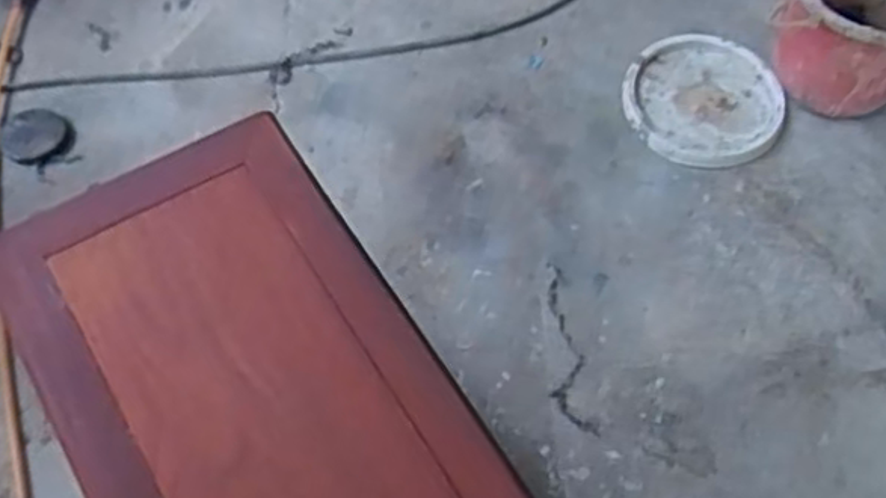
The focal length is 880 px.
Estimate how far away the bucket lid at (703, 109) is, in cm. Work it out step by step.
Endpoints: (621, 100), (786, 100)
Real size ≈ 20.7 cm
Size in pixels = 786 − 621 = 165 px
Distance from the camera = focal length × real size ÷ size in pixels = 880 × 20.7 ÷ 165 = 110.4 cm
